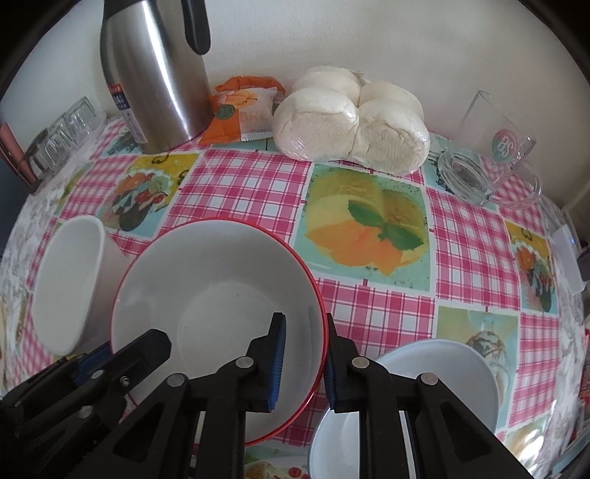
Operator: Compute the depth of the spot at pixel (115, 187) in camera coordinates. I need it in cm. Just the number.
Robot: 20.8
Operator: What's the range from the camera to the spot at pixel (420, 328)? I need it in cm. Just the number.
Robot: 14.7
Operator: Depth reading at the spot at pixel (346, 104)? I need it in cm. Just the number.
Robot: 15.2
